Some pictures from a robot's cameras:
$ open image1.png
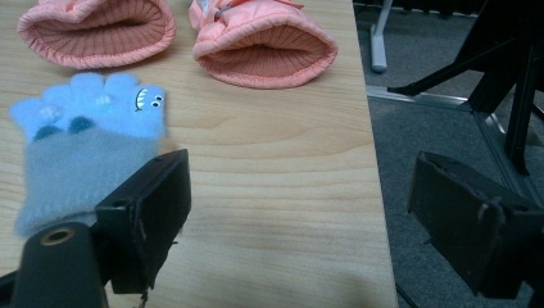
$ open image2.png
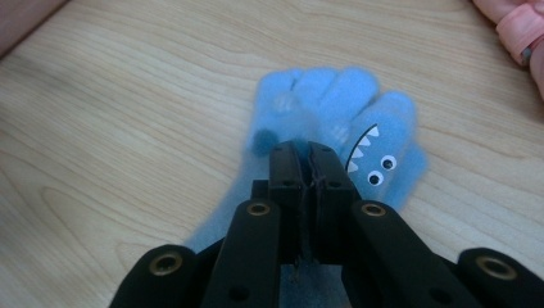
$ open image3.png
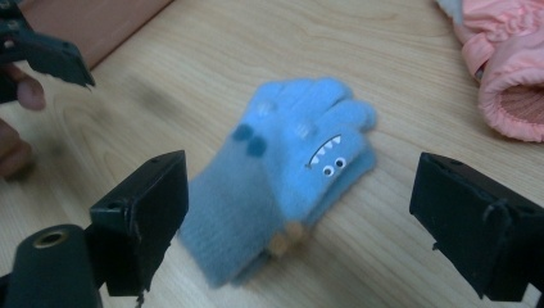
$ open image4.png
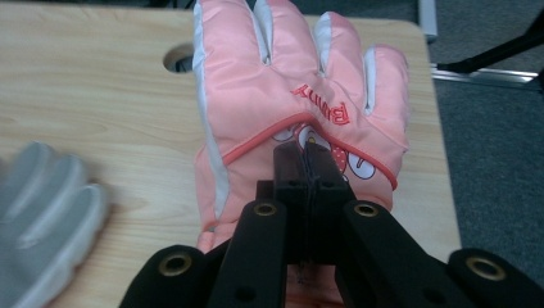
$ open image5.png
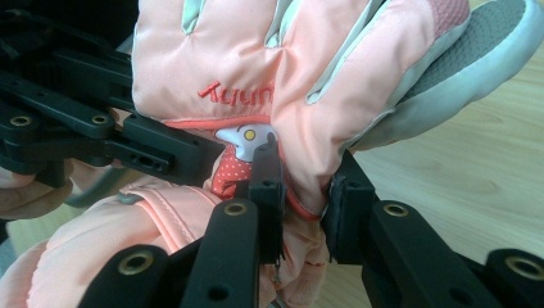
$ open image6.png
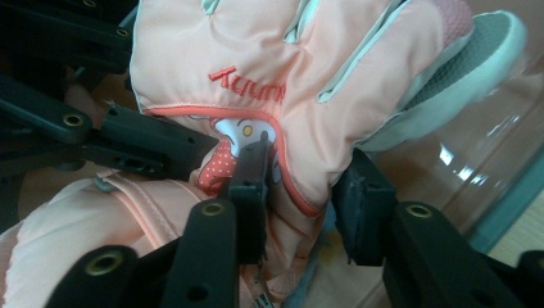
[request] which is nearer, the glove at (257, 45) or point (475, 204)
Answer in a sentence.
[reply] Of the glove at (257, 45) and point (475, 204), the one in front from the camera's view is the glove at (257, 45).
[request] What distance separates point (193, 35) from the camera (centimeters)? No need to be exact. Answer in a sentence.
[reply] The camera's distance to point (193, 35) comes out to 9 centimetres.
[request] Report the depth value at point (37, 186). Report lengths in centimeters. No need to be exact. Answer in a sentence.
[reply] From the lens, point (37, 186) is about 16 centimetres away.
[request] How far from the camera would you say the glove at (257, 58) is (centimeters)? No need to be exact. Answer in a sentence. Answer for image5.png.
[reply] The glove at (257, 58) is at a depth of 9 centimetres.
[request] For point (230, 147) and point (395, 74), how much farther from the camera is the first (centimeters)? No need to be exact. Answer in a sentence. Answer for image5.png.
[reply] Seen from the camera, point (230, 147) lies further off than point (395, 74) by about 3 centimetres.
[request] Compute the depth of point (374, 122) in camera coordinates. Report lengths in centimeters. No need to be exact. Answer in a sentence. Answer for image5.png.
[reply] Point (374, 122) has a depth from the camera of 8 centimetres.
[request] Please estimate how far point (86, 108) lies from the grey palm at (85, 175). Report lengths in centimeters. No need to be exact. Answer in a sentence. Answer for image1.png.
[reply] The segment joining point (86, 108) and the grey palm at (85, 175) has a length of 7 centimetres.
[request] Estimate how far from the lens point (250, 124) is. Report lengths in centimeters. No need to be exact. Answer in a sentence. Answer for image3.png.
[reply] The estimated depth of point (250, 124) from the camera is 17 centimetres.
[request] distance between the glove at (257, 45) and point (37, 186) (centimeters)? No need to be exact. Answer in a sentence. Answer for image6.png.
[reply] The 3D distance between the glove at (257, 45) and point (37, 186) comes to 16 centimetres.
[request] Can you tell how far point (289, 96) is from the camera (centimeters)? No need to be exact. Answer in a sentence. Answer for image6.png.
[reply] The estimated depth of point (289, 96) from the camera is 9 centimetres.
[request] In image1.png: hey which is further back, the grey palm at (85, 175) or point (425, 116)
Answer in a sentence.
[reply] Between the grey palm at (85, 175) and point (425, 116), the greater distance from the camera belongs to point (425, 116).
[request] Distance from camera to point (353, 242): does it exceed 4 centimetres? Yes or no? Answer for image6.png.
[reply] yes
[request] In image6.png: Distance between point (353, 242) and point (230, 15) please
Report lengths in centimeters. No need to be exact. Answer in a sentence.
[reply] The distance of point (353, 242) from point (230, 15) is about 8 centimetres.
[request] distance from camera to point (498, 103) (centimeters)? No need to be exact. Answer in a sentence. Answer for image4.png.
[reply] The distance between the lens and point (498, 103) is 98 centimetres.
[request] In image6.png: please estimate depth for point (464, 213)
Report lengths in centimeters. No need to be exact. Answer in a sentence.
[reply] From the lens, point (464, 213) is about 14 centimetres away.
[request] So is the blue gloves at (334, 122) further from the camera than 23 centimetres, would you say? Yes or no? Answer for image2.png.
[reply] no
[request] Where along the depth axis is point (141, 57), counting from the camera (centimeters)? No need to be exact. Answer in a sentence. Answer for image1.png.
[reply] Point (141, 57) has a depth from the camera of 22 centimetres.
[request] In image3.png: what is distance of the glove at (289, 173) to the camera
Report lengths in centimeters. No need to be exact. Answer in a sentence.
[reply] The range from the camera to the glove at (289, 173) is 16 centimetres.
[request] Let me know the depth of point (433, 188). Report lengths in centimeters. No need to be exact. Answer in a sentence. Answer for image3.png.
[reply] The range from the camera to point (433, 188) is 8 centimetres.
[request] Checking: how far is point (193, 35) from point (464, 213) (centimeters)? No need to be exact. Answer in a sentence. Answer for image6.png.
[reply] The actual distance between point (193, 35) and point (464, 213) is close to 15 centimetres.
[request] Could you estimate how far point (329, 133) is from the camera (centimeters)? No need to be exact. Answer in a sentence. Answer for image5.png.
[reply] In camera coordinates, point (329, 133) has a depth of 8 centimetres.
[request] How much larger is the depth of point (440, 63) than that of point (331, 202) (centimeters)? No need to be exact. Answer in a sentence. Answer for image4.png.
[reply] The camera's distance to point (440, 63) is greater than its distance to point (331, 202) by 101 centimetres.
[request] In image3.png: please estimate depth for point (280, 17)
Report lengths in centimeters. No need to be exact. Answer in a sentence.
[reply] The camera depth at point (280, 17) is 25 centimetres.
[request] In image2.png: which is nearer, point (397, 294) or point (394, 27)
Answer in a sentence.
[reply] In the comparison between point (397, 294) and point (394, 27), the closer to the camera is point (397, 294).
